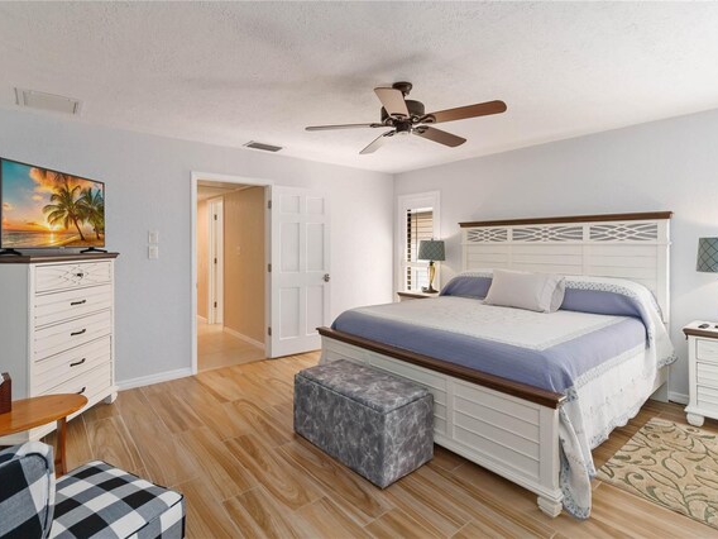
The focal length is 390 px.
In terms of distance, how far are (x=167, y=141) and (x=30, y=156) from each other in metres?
1.10

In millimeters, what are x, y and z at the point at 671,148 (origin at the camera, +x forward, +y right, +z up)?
(3371, 2672, 1032)

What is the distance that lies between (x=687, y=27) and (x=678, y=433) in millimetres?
2612

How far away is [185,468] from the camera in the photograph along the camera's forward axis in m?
2.32

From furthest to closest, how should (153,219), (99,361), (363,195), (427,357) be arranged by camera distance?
(363,195), (153,219), (99,361), (427,357)

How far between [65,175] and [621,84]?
407 centimetres

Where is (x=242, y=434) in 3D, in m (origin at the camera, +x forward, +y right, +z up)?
(2.74, -0.83, -1.17)

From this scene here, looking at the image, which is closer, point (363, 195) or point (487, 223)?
point (487, 223)

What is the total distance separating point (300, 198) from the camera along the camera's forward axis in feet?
15.7

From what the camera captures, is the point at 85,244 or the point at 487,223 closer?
the point at 85,244

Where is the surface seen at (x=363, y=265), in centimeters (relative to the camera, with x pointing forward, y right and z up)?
(558, 6, 6)

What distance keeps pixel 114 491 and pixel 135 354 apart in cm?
262

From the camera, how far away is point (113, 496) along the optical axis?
4.40 feet

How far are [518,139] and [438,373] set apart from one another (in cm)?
283

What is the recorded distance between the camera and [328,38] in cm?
206

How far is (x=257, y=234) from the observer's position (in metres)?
5.06

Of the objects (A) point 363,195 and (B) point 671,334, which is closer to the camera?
(B) point 671,334

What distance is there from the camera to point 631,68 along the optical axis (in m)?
2.47

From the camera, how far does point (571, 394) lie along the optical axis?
6.58 feet

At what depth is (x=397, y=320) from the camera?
293cm

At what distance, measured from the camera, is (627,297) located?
123 inches

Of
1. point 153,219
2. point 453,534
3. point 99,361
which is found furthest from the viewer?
point 153,219

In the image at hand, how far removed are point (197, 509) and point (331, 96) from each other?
272 cm
